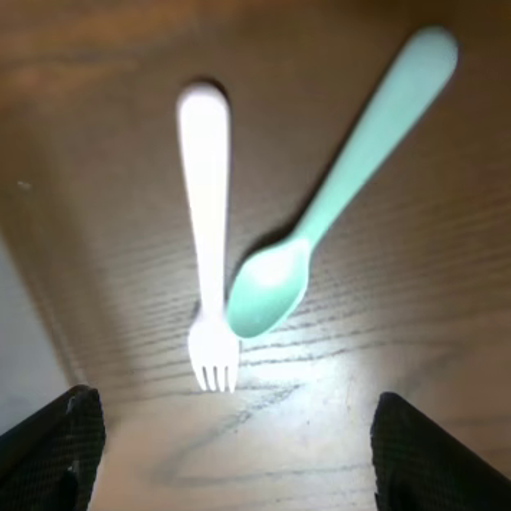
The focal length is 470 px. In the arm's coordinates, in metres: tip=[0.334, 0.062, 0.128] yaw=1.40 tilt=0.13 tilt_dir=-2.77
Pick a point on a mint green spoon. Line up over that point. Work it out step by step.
Mint green spoon: pixel (272, 278)
Where the gripper would land: (252, 238)
Gap right in the image ≈ 0.010 m
Gap up in the image ≈ -0.019 m
Image right, in the arm's axes = (cos(yaw), sin(yaw)) = (cos(1.40), sin(1.40)) = (0.170, 0.985)
Image up, in the arm's axes = (-sin(yaw), cos(yaw)) = (-0.985, 0.170)
Move = gap right × image right + gap up × image up = 0.010 × (0.170, 0.985) + (-0.019) × (-0.985, 0.170) = (0.020, 0.007) m
Target = tip + move = (0.334, 0.062) + (0.020, 0.007) = (0.354, 0.069) m
Length of the move = √(0.020² + 0.007²) = 0.021 m
Already lined up (within 0.02 m)? 0.021 ≥ 0.02, so no
